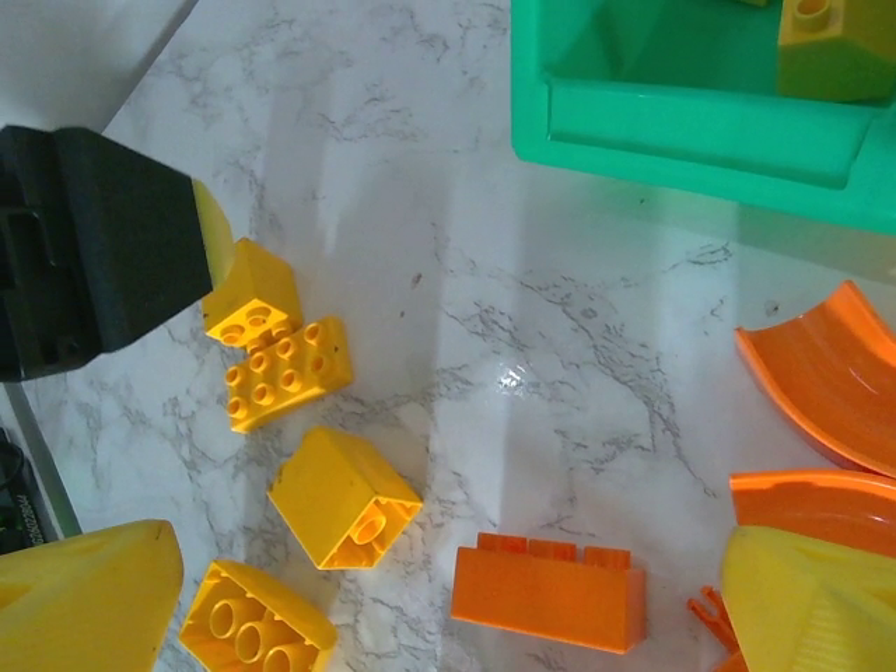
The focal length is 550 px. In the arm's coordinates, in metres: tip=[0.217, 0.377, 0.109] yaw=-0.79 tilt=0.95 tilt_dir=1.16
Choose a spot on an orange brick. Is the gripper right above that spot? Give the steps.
Orange brick: at (549, 595)
Where the gripper would land: (562, 565)
Offset right in the image ≈ -0.005 m
Offset up in the image ≈ -0.008 m
Image right, in the arm's axes = (cos(yaw), sin(yaw)) = (cos(-0.79), sin(-0.79)) = (0.704, -0.710)
Image up, in the arm's axes = (-sin(yaw), cos(yaw)) = (0.710, 0.704)
Move = offset right × image right + offset up × image up = -0.005 × (0.704, -0.710) + (-0.008) × (0.710, 0.704) = (-0.009, -0.002) m
Goal = tip + move = (0.217, 0.377) + (-0.009, -0.002) = (0.208, 0.375) m
Length of the move = √((-0.009)² + (-0.002)²) = 0.009 m
Lined up (within 0.02 m)? 0.009 < 0.02, so yes
